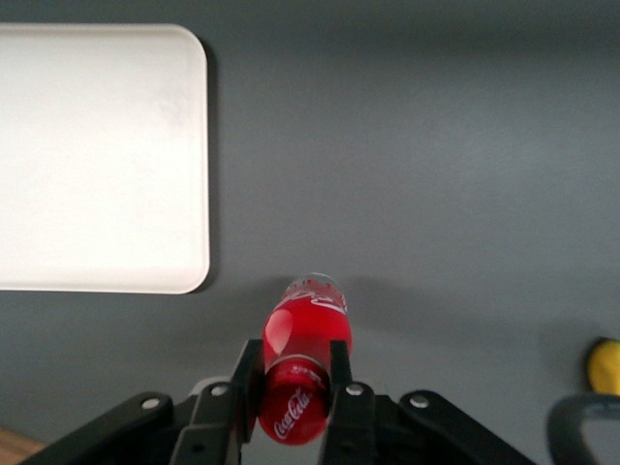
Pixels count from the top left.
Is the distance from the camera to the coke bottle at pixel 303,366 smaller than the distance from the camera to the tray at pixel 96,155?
Yes.
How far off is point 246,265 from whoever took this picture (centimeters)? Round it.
39 cm or so.
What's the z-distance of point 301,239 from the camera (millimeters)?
Depth: 388 mm.
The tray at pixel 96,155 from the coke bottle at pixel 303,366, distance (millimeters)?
Best guess: 352 mm.
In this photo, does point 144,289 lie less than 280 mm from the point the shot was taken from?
No.
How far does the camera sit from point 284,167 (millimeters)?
Maybe 380 mm.
